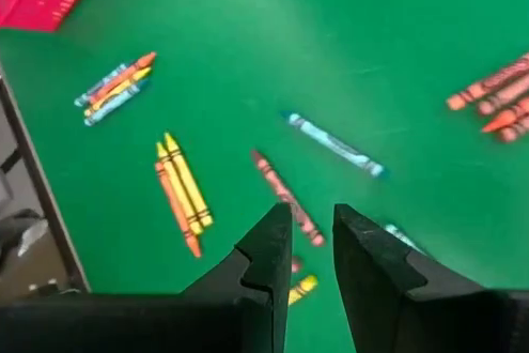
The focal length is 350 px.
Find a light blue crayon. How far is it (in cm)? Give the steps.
Location: (305, 126)
Edge pixels: (284, 112), (381, 173)
Apparent size = √((381 - 284)² + (173 - 112)²) = 115 px
True size ≈ 8.7 cm
Distance = focal length × true size / apparent size = 350 × 8.7 / 115 = 26.5 cm
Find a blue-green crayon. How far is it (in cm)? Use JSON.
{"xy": [81, 101], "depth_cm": 36.0}
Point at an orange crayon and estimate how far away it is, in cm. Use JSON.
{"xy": [191, 240], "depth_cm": 30.2}
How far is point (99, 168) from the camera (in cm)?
35.8
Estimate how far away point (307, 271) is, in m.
0.261
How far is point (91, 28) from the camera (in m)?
0.367
